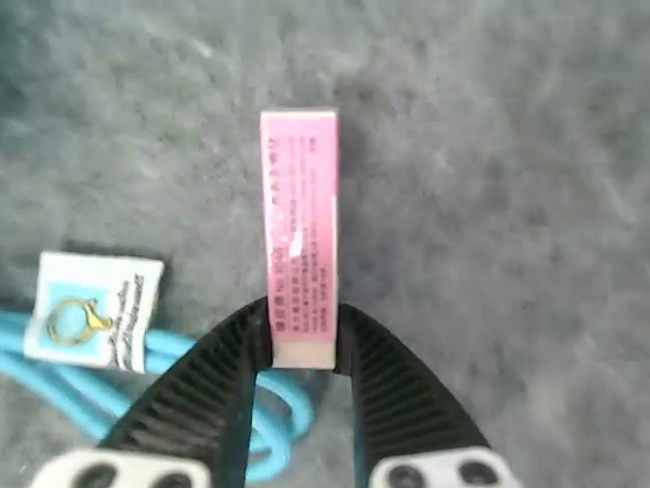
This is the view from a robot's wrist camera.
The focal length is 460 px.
### Quick one: depth of pixel [288, 136]? Report lengths in millimeters. Roughly is fine.
89

### what is distance of pixel [582, 312] to the camera
Report lengths in millimeters. Roughly is fine.
123

### Tell me how far into the scene pixel [44, 240] sits, measured from the camera. Report lengths in millimeters. Roughly is fine.
114

### Pixel [50, 57] — depth? Report lengths in millimeters. Roughly is fine.
100

### What's the depth of pixel [504, 238] in this frame? Report lengths in millimeters. Roughly is fine.
117

